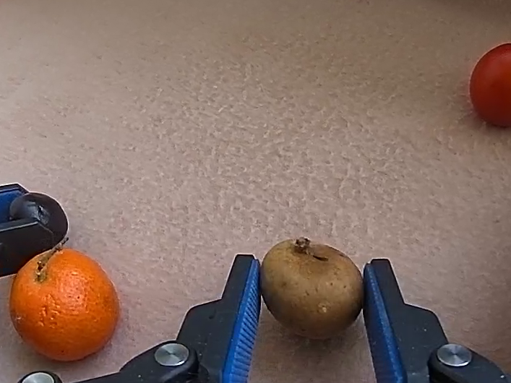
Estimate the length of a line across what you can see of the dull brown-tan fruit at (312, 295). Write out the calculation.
True span ≈ 2.7 cm
Endpoints: (312, 241), (312, 338)
Span in pixels = 338 - 241 = 97 px
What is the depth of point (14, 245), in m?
0.126
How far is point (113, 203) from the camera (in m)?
0.163
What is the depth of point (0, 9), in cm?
28.0
